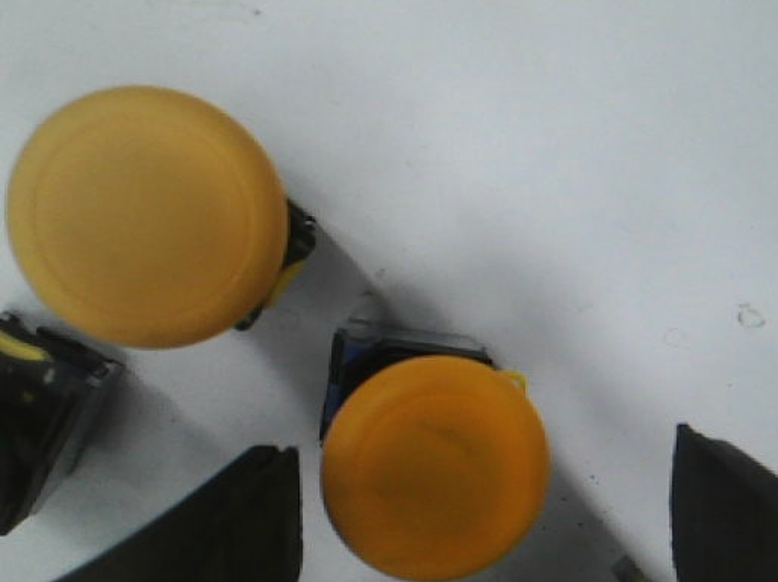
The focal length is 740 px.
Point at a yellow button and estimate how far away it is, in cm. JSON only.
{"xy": [146, 203], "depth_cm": 10.8}
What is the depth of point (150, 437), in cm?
18.4
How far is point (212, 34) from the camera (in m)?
0.177
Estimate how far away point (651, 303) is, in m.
0.207
